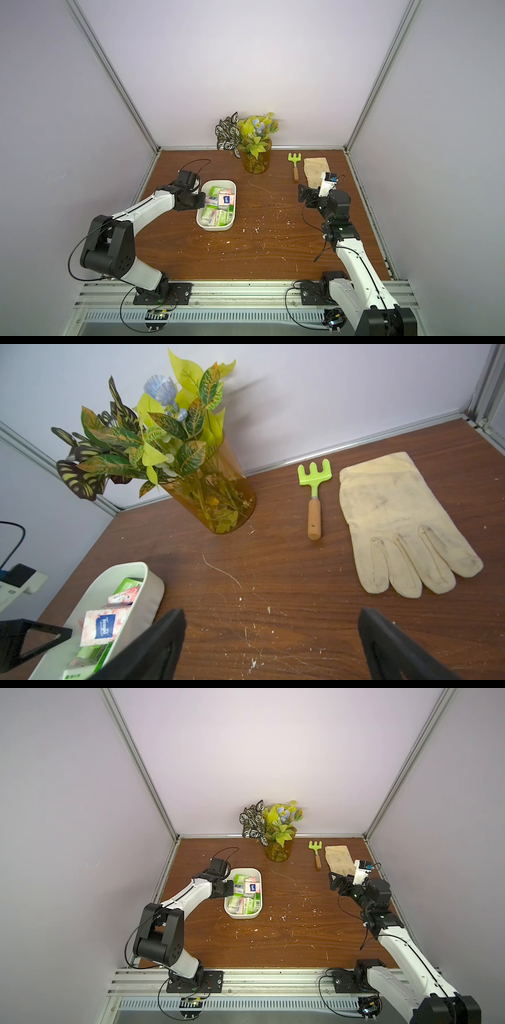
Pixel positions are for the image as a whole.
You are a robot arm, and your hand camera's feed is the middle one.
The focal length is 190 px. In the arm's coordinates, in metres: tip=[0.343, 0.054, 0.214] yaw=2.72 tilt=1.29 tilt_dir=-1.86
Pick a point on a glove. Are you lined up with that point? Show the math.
Glove: at (393, 517)
Going straight down, the gripper lands at: (334, 679)
Error right in the picture ≈ 0.140 m
Error up in the picture ≈ 0.178 m
Picture right, in the arm's axes = (cos(yaw), sin(yaw)) = (cos(2.72), sin(2.72)) = (-0.912, 0.409)
Picture up, in the arm's axes = (-sin(yaw), cos(yaw)) = (-0.409, -0.912)
Move = error right × picture right + error up × picture up = 0.140 × (-0.912, 0.409) + 0.178 × (-0.409, -0.912) = (-0.200, -0.105) m
Target = tip + move = (0.343, 0.054) + (-0.200, -0.105) = (0.143, -0.051) m
Length of the move = √((-0.200)² + (-0.105)²) = 0.226 m
Lined up (within 0.02 m)? 0.226 ≥ 0.02, so no
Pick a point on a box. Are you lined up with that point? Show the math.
Box: at (151, 591)
Going straight down, the gripper lands at: (334, 679)
Error right in the picture ≈ -0.308 m
Error up in the picture ≈ 0.129 m
Picture right, in the arm's axes = (cos(yaw), sin(yaw)) = (cos(2.72), sin(2.72)) = (-0.912, 0.409)
Picture up, in the arm's axes = (-sin(yaw), cos(yaw)) = (-0.409, -0.912)
Move = error right × picture right + error up × picture up = -0.308 × (-0.912, 0.409) + 0.129 × (-0.409, -0.912) = (0.228, -0.244) m
Target = tip + move = (0.343, 0.054) + (0.228, -0.244) = (0.571, -0.190) m
Length of the move = √(0.228² + (-0.244)²) = 0.334 m
Lined up (within 0.02 m)? 0.334 ≥ 0.02, so no
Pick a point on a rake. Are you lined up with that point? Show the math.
Rake: at (313, 494)
Going straight down, the gripper lands at: (334, 679)
Error right in the picture ≈ 0.032 m (measured in the arm's xy plane; from this camera angle, the point appears left of the landing spot)
Error up in the picture ≈ 0.278 m
Picture right, in the arm's axes = (cos(yaw), sin(yaw)) = (cos(2.72), sin(2.72)) = (-0.912, 0.409)
Picture up, in the arm's axes = (-sin(yaw), cos(yaw)) = (-0.409, -0.912)
Move = error right × picture right + error up × picture up = 0.032 × (-0.912, 0.409) + 0.278 × (-0.409, -0.912) = (-0.143, -0.240) m
Target = tip + move = (0.343, 0.054) + (-0.143, -0.240) = (0.200, -0.186) m
Length of the move = √((-0.143)² + (-0.240)²) = 0.279 m
Lined up (within 0.02 m)? 0.279 ≥ 0.02, so no
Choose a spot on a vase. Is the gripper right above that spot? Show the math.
Vase: at (218, 497)
Going straight down, the gripper lands at: (334, 679)
Error right in the picture ≈ -0.151 m
Error up in the picture ≈ 0.271 m
Picture right, in the arm's axes = (cos(yaw), sin(yaw)) = (cos(2.72), sin(2.72)) = (-0.912, 0.409)
Picture up, in the arm's axes = (-sin(yaw), cos(yaw)) = (-0.409, -0.912)
Move = error right × picture right + error up × picture up = -0.151 × (-0.912, 0.409) + 0.271 × (-0.409, -0.912) = (0.027, -0.309) m
Target = tip + move = (0.343, 0.054) + (0.027, -0.309) = (0.370, -0.255) m
Length of the move = √(0.027² + (-0.309)²) = 0.310 m
Lined up (within 0.02 m)? 0.310 ≥ 0.02, so no
